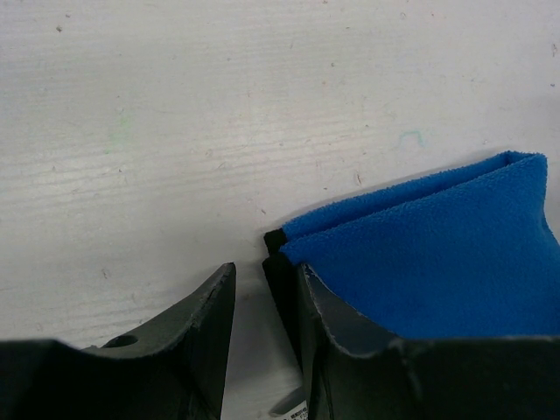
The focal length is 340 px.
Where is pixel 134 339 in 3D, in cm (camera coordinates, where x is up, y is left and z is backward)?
(-2.8, 3.3, -7.3)

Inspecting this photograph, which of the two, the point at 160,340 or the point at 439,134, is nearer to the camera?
the point at 160,340

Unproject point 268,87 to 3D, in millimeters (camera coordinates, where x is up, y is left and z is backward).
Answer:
(58, 8, -158)

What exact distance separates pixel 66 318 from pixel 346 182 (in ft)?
0.45

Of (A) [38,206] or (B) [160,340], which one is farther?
(A) [38,206]

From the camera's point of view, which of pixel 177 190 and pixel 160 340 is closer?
pixel 160 340

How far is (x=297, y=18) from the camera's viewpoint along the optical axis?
0.528 feet

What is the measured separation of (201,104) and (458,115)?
0.13 metres

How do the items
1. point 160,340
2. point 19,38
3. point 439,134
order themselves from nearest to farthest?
point 160,340 → point 19,38 → point 439,134

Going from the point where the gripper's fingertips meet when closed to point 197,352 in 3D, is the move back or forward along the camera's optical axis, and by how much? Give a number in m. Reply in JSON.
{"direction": "back", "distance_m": 0.072}

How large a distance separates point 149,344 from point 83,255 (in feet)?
0.30

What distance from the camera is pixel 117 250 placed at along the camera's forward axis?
0.14 meters

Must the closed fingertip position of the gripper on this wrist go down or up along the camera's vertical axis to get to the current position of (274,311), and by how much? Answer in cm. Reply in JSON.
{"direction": "down", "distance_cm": 2.2}

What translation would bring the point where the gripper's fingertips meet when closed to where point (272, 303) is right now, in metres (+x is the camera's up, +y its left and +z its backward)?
(-0.018, -0.002, -0.010)

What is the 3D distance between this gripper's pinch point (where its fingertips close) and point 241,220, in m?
0.03

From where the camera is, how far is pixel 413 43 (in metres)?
0.17

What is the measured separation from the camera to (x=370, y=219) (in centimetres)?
14.9

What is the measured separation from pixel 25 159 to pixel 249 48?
0.11m

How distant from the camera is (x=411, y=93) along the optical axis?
0.571ft

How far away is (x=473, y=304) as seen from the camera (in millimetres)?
161

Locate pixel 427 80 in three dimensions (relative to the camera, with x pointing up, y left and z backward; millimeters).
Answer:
(69, -74, -176)

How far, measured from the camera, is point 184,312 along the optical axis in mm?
92

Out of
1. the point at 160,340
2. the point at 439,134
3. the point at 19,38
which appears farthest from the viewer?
the point at 439,134

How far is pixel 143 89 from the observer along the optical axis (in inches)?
5.75

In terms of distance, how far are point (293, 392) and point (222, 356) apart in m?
0.07

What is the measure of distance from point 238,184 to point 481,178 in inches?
4.44

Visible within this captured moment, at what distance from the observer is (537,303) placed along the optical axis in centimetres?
16.7
